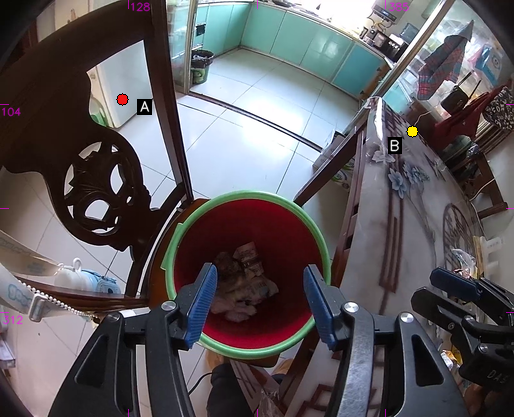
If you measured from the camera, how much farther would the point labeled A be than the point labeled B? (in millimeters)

449

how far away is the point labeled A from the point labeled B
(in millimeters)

1561

